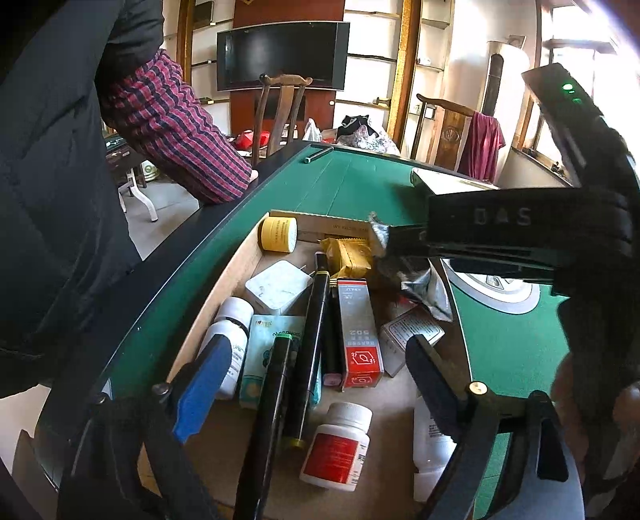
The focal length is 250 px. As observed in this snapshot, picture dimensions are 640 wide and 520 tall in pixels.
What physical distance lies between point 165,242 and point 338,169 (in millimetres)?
390

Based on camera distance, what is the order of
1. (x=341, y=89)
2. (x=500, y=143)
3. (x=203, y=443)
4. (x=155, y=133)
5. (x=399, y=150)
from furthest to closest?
(x=399, y=150)
(x=341, y=89)
(x=500, y=143)
(x=155, y=133)
(x=203, y=443)

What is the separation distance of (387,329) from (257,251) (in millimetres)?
163

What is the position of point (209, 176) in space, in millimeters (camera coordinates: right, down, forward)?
(-159, -133, 313)

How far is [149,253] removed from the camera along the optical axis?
134.0 cm

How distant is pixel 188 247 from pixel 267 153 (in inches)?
37.22

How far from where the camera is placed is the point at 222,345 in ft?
0.345

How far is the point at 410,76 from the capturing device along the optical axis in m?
1.472

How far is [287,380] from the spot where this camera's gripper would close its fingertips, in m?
0.042

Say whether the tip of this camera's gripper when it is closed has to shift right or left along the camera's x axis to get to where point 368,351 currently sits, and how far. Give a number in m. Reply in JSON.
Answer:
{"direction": "right", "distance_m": 0.035}

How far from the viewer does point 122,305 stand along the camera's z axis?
19.9 centimetres

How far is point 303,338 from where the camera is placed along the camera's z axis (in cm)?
16.6

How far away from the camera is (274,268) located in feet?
0.744

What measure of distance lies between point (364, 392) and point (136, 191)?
6.662 ft

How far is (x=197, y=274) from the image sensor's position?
251 millimetres

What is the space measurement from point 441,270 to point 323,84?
2.111 metres

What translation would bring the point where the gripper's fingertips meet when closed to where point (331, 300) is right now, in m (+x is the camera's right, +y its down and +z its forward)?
(0.011, -0.008, 0.074)

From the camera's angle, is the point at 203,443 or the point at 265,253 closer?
the point at 203,443

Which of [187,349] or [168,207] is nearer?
[187,349]

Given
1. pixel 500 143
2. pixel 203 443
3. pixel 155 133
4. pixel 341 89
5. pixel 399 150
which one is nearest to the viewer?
pixel 203 443

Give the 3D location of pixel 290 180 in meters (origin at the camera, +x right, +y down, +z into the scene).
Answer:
(-0.055, -0.170, 0.451)

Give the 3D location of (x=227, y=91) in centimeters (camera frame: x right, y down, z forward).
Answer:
(-92.9, -178.6, 187.6)

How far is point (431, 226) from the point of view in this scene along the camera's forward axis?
8.5 centimetres

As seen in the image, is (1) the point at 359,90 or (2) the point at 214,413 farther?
(1) the point at 359,90

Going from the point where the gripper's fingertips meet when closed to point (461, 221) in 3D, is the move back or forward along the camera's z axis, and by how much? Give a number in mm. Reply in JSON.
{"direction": "back", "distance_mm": 55}

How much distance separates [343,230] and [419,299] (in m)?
0.143

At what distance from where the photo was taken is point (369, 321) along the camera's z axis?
0.599 feet
